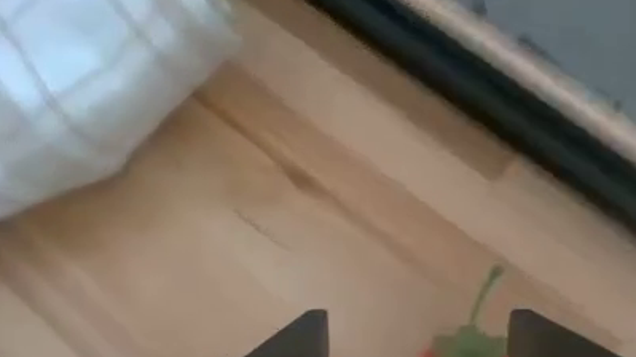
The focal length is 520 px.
Is the tool tip left of the green stem located at (x=496, y=273)?
Yes

